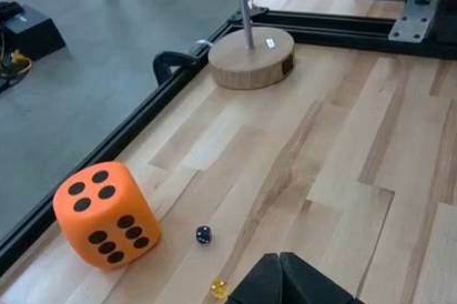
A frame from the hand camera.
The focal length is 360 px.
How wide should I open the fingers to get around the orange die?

7.8 cm.

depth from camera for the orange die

33.2 cm.

